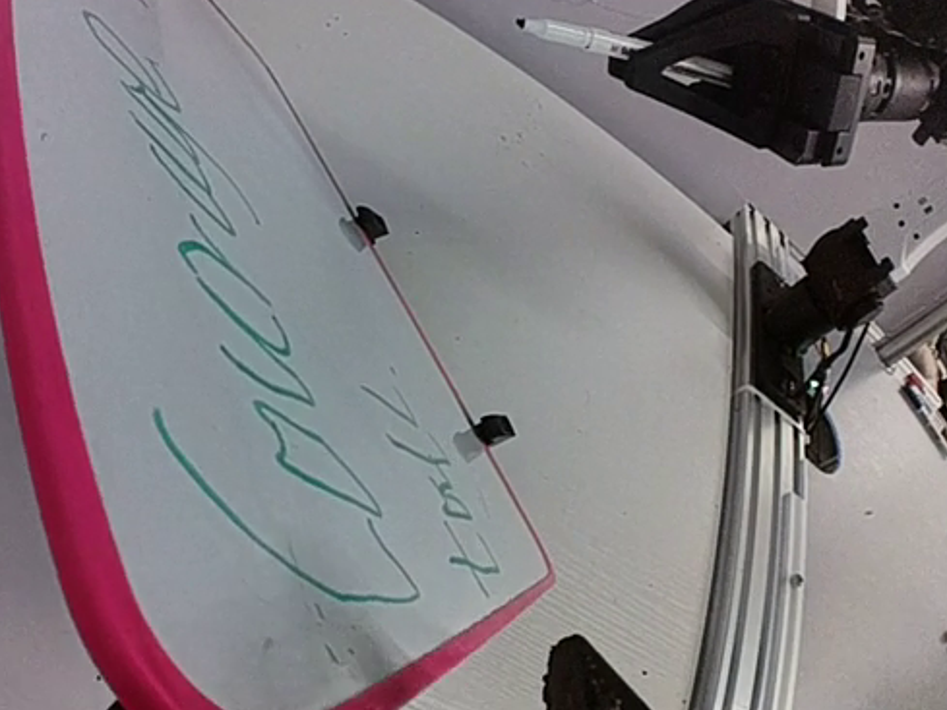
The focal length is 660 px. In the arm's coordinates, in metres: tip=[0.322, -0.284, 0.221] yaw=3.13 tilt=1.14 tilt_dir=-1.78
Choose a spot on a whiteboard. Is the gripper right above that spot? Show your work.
Whiteboard: at (283, 540)
Spot straight below the gripper: (382, 666)
Error right in the image ≈ -0.019 m
Error up in the image ≈ 0.018 m
Image right, in the arm's axes = (cos(yaw), sin(yaw)) = (cos(3.13), sin(3.13)) = (-1.000, 0.012)
Image up, in the arm's axes = (-sin(yaw), cos(yaw)) = (-0.012, -1.000)
Move = error right × image right + error up × image up = -0.019 × (-1.000, 0.012) + 0.018 × (-0.012, -1.000) = (0.019, -0.018) m
New position = tip + move = (0.322, -0.284) + (0.019, -0.018) = (0.341, -0.302) m
Distance to move = √(0.019² + (-0.018)²) = 0.026 m
Lined up (within 0.02 m)? 0.026 ≥ 0.02, so no
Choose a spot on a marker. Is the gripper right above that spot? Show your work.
Marker: at (581, 37)
Spot straight below the gripper: (382, 666)
Error right in the image ≈ 0.072 m
Error up in the image ≈ 0.214 m
Image right, in the arm's axes = (cos(yaw), sin(yaw)) = (cos(3.13), sin(3.13)) = (-1.000, 0.012)
Image up, in the arm's axes = (-sin(yaw), cos(yaw)) = (-0.012, -1.000)
Move = error right × image right + error up × image up = 0.072 × (-1.000, 0.012) + 0.214 × (-0.012, -1.000) = (-0.075, -0.213) m
New position = tip + move = (0.322, -0.284) + (-0.075, -0.213) = (0.247, -0.497) m
Distance to move = √((-0.075)² + (-0.213)²) = 0.226 m
Lined up (within 0.02 m)? 0.226 ≥ 0.02, so no
